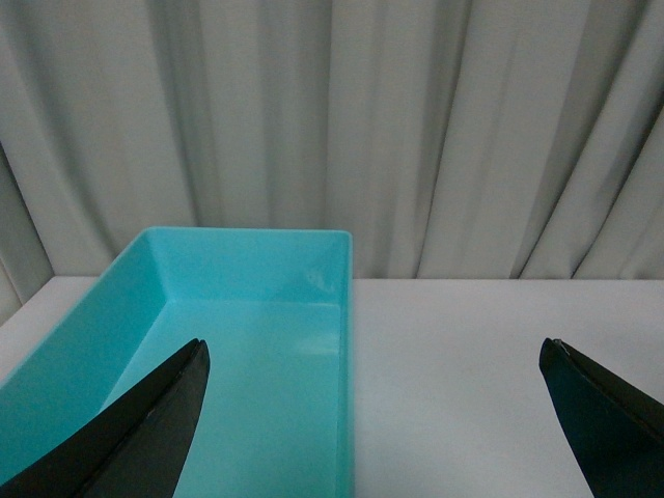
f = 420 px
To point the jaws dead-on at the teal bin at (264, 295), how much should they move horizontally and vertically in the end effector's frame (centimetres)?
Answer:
9.1 left and 22.9 down
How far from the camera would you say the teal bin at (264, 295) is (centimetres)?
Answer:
51.1
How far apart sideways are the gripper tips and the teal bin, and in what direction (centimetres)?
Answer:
9.1 left
